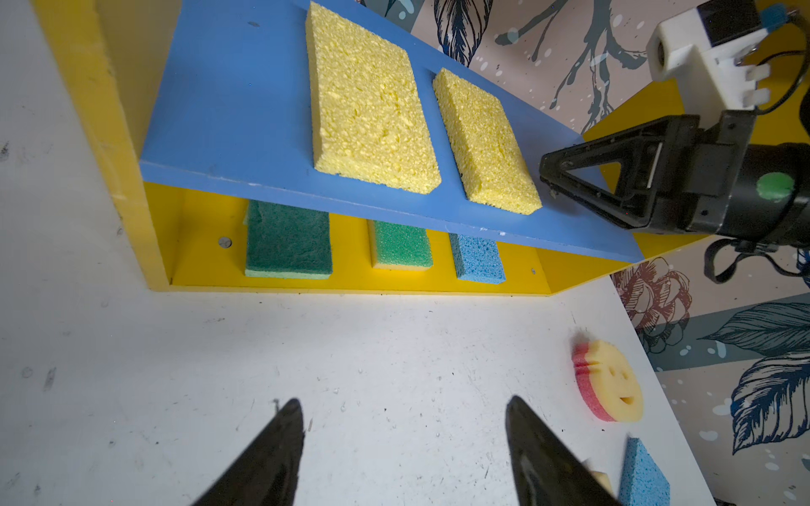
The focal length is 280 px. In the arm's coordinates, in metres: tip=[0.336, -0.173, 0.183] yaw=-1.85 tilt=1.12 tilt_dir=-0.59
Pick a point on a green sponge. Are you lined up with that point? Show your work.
Green sponge: at (288, 232)
Going straight down, the gripper lands at: (285, 425)
Gap right in the image ≈ -0.035 m
Gap up in the image ≈ 0.136 m
Image right, in the arm's axes = (cos(yaw), sin(yaw)) = (cos(-1.85), sin(-1.85)) = (-0.276, -0.961)
Image up, in the arm's axes = (-sin(yaw), cos(yaw)) = (0.961, -0.276)
Move = gap right · image right + gap up · image up = -0.035 · (-0.276, -0.961) + 0.136 · (0.961, -0.276) = (0.140, -0.004) m
New position = tip + move = (0.336, -0.173) + (0.140, -0.004) = (0.476, -0.177) m
Length of the move = √(0.140² + (-0.004)²) = 0.140 m
Lined up (within 0.02 m)? 0.140 ≥ 0.02, so no
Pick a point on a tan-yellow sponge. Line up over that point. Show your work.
Tan-yellow sponge: at (372, 144)
Going straight down, the gripper lands at: (285, 425)
Gap right in the image ≈ -0.015 m, ignoring height (the point only appears right of the landing spot because of the viewpoint)
Gap up in the image ≈ 0.122 m
Image right, in the arm's axes = (cos(yaw), sin(yaw)) = (cos(-1.85), sin(-1.85)) = (-0.276, -0.961)
Image up, in the arm's axes = (-sin(yaw), cos(yaw)) = (0.961, -0.276)
Move = gap right · image right + gap up · image up = -0.015 · (-0.276, -0.961) + 0.122 · (0.961, -0.276) = (0.121, -0.019) m
New position = tip + move = (0.336, -0.173) + (0.121, -0.019) = (0.457, -0.192) m
Length of the move = √(0.121² + (-0.019)²) = 0.122 m
Lined up to begin with (within 0.02 m)? 0.122 ≥ 0.02, so no
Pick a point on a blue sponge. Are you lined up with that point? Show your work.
Blue sponge: at (476, 257)
Going straight down, the gripper lands at: (285, 425)
Gap right in the image ≈ 0.198 m
Gap up in the image ≈ 0.181 m
Image right, in the arm's axes = (cos(yaw), sin(yaw)) = (cos(-1.85), sin(-1.85)) = (-0.276, -0.961)
Image up, in the arm's axes = (-sin(yaw), cos(yaw)) = (0.961, -0.276)
Move = gap right · image right + gap up · image up = 0.198 · (-0.276, -0.961) + 0.181 · (0.961, -0.276) = (0.119, -0.240) m
New position = tip + move = (0.336, -0.173) + (0.119, -0.240) = (0.455, -0.413) m
Length of the move = √(0.119² + (-0.240)²) = 0.268 m
Lined up (within 0.02 m)? 0.268 ≥ 0.02, so no
